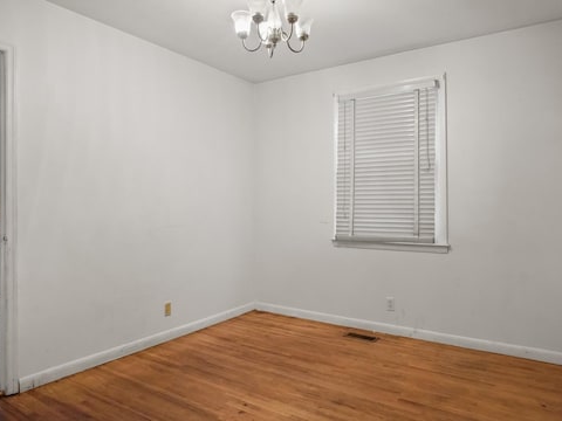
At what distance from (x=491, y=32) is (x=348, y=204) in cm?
199

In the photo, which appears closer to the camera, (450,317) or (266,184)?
(450,317)

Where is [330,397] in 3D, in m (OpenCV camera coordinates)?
(0.33, 1.22, 2.69)

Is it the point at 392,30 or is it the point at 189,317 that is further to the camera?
the point at 189,317

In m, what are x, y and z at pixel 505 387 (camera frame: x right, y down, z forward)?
(1.54, 1.22, 2.76)

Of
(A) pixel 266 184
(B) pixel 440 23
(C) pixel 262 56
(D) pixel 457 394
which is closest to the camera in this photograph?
(D) pixel 457 394

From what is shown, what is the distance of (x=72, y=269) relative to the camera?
3.18 m

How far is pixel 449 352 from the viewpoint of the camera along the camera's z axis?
344cm

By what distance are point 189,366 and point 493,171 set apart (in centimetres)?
297

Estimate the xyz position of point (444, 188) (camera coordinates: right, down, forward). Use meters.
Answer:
(1.48, -0.20, 3.66)

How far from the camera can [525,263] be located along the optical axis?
3.29 meters

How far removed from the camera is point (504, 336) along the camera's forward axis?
11.1 ft

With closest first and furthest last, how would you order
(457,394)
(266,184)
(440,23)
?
(457,394) < (440,23) < (266,184)

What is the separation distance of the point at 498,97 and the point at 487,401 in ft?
7.83

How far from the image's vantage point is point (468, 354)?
3.38m

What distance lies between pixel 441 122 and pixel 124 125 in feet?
9.12

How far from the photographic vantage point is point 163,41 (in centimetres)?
373

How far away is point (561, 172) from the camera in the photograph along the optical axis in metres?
3.14

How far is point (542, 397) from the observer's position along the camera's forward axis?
2612 millimetres

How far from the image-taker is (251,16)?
2506 millimetres

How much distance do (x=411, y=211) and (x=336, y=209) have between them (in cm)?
81

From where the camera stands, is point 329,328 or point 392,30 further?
point 329,328

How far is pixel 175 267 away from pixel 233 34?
2.19 m
